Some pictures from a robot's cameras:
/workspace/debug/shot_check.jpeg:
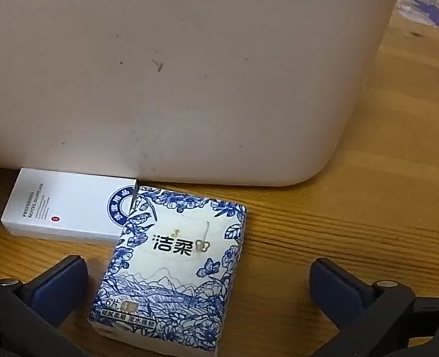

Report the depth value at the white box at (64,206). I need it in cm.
About 15.5 centimetres
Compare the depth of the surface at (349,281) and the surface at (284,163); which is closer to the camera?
The surface at (349,281)
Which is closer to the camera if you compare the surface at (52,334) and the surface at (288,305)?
The surface at (52,334)
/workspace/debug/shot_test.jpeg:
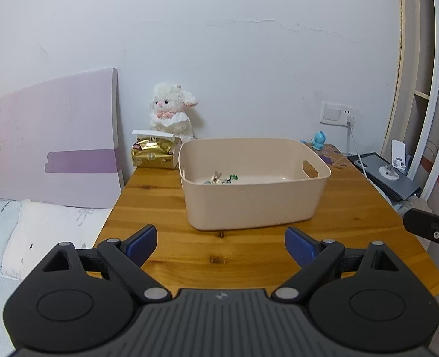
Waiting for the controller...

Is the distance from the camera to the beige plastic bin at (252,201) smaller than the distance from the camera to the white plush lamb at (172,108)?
Yes
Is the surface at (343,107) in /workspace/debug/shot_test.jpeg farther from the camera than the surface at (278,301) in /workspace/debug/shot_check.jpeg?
Yes
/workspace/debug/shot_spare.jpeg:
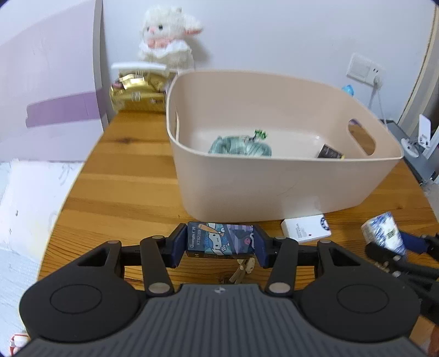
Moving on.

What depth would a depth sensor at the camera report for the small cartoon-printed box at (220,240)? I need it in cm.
About 13.2 centimetres
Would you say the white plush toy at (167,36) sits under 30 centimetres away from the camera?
No
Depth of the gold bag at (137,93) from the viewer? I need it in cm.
About 36.3 centimetres
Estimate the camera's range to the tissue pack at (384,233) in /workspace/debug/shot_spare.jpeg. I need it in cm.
About 15.6 centimetres
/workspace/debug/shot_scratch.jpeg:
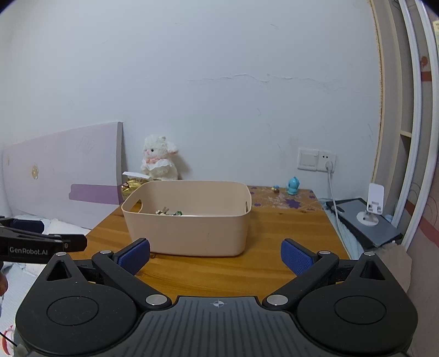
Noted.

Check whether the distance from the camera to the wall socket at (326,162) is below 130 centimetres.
Yes
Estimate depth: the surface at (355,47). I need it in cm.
About 54.2 centimetres
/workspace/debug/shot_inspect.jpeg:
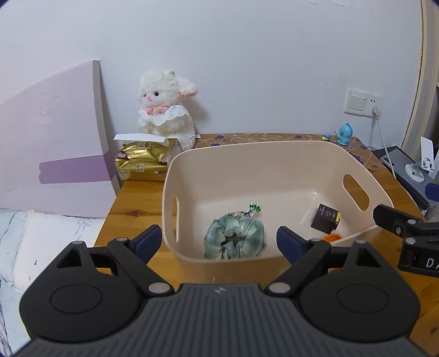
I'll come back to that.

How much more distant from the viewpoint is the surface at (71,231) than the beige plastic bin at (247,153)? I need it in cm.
About 27.6 centimetres
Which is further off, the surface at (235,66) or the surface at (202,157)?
The surface at (235,66)
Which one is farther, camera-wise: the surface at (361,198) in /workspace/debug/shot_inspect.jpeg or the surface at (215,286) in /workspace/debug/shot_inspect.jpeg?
The surface at (361,198) in /workspace/debug/shot_inspect.jpeg
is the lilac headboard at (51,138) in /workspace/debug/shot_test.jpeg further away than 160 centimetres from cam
No
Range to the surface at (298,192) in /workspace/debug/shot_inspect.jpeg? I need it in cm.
About 38.2 centimetres
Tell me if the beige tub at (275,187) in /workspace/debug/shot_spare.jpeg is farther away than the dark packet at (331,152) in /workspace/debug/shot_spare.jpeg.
No
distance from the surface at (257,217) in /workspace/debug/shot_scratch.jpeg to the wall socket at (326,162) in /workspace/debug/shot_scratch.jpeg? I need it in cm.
About 41.6 centimetres
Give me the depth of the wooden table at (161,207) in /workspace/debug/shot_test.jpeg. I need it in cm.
About 47.7 centimetres
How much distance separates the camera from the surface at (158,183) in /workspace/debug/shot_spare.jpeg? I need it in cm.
About 27.0 centimetres
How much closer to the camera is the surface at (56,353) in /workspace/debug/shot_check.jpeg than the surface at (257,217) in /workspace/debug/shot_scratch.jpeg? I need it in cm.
54.6 centimetres
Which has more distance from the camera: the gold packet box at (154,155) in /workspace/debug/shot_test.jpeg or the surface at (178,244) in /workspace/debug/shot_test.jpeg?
The gold packet box at (154,155) in /workspace/debug/shot_test.jpeg
